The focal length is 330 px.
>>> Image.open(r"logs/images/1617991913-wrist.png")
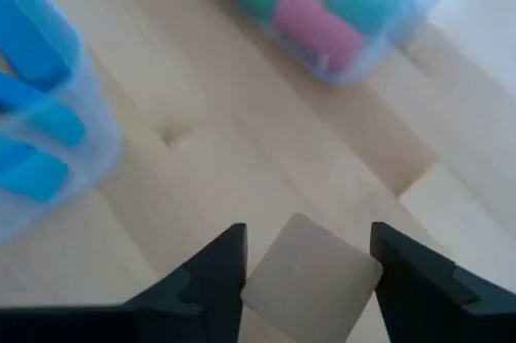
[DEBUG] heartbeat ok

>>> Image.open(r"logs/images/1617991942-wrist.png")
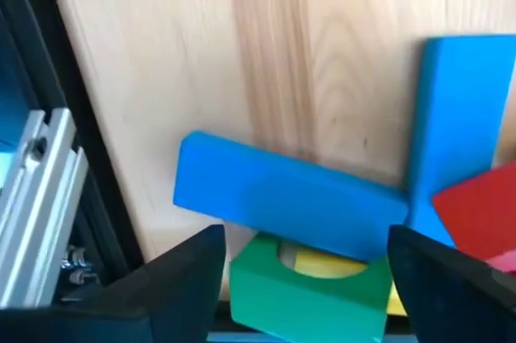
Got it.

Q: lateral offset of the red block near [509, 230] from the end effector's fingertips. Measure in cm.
5.5 right
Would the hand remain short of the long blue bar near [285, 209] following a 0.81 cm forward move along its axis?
yes
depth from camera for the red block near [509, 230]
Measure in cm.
9.4
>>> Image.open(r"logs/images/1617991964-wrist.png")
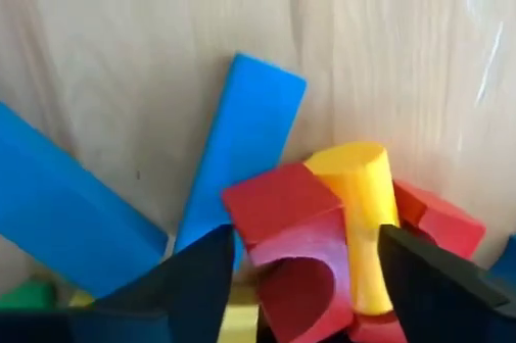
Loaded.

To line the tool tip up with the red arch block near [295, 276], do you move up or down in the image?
down
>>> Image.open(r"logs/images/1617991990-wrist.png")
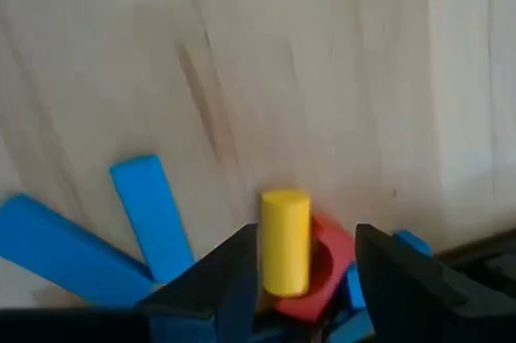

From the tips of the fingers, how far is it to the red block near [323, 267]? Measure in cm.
11.1
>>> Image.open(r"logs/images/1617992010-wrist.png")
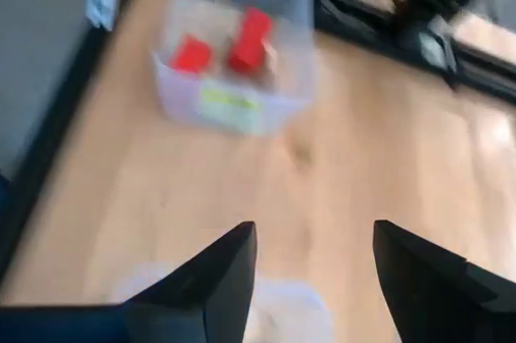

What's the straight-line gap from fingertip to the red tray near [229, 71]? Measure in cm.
29.7
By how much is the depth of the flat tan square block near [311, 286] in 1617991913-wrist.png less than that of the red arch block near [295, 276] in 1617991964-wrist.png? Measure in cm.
4.0
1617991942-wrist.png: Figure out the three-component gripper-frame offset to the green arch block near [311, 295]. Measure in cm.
0.1 right, 2.3 down, 0.0 back
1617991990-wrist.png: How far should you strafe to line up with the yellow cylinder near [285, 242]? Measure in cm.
0.7 left
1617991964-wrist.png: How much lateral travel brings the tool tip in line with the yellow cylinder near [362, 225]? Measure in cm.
1.6 right
